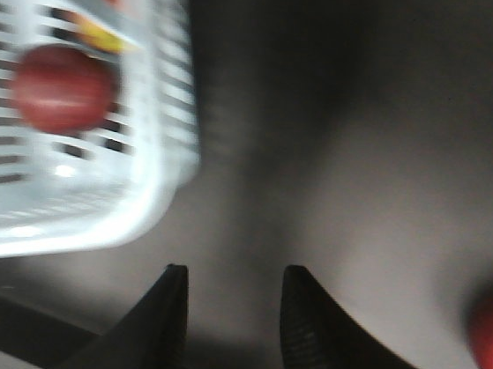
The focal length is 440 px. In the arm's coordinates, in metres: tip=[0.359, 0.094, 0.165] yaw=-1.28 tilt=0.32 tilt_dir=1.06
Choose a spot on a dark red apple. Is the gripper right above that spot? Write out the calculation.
Dark red apple: pixel (62, 87)
Where the gripper would land: (302, 184)
Offset right in the picture ≈ -0.183 m
Offset up in the picture ≈ 0.076 m
Picture right, in the arm's axes = (cos(yaw), sin(yaw)) = (cos(-1.28), sin(-1.28)) = (0.287, -0.958)
Picture up, in the arm's axes = (-sin(yaw), cos(yaw)) = (0.958, 0.287)
Move = offset right × picture right + offset up × picture up = -0.183 × (0.287, -0.958) + 0.076 × (0.958, 0.287) = (0.020, 0.197) m
Goal = tip + move = (0.359, 0.094) + (0.020, 0.197) = (0.379, 0.291) m
Length of the move = √(0.020² + 0.197²) = 0.198 m
Lined up (within 0.02 m)? 0.198 ≥ 0.02, so no
